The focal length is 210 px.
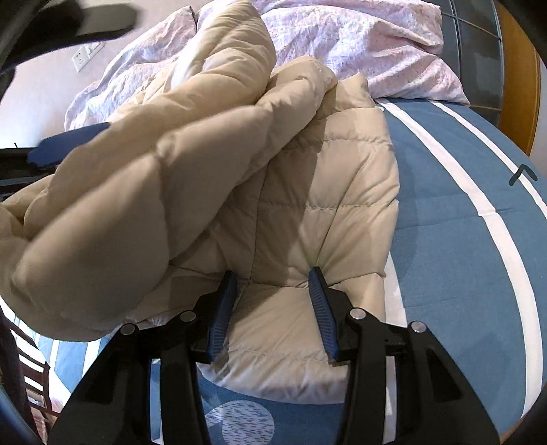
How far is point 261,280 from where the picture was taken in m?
0.122

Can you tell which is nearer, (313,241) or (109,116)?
(313,241)

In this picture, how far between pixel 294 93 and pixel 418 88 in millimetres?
398

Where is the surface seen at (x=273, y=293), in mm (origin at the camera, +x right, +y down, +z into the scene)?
(0, 41, 117)

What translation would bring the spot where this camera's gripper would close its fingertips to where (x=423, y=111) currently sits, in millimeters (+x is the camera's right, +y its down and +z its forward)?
(267, -234, 136)

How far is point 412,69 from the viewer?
0.855 ft

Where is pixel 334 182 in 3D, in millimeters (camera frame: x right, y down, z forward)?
(33, -21, 109)

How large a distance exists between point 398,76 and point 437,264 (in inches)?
14.37

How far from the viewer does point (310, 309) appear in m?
0.102

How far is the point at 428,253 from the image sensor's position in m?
0.123

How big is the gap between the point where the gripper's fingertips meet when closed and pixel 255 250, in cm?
2.6

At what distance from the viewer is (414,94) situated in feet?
0.981

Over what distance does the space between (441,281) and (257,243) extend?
5.09 inches

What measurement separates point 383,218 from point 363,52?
1.164ft

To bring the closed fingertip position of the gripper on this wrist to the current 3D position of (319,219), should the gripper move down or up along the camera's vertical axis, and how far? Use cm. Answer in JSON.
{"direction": "up", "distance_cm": 3.8}

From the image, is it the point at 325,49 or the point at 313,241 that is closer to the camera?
the point at 313,241

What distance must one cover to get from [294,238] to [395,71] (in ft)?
1.302

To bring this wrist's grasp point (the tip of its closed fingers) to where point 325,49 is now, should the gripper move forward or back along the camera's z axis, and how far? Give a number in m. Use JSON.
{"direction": "forward", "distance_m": 0.151}

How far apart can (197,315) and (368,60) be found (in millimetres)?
433

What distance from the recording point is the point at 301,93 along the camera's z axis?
91 millimetres

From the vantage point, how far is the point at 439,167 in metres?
0.172

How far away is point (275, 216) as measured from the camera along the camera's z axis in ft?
0.380

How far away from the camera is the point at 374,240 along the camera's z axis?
0.098 meters

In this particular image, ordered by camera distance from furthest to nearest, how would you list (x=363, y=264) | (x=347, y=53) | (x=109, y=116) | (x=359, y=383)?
(x=109, y=116) → (x=347, y=53) → (x=363, y=264) → (x=359, y=383)

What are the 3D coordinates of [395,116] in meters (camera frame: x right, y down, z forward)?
(0.197, -0.170, 0.268)

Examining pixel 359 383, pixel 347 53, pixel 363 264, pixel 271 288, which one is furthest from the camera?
pixel 347 53

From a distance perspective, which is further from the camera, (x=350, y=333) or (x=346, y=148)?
(x=346, y=148)
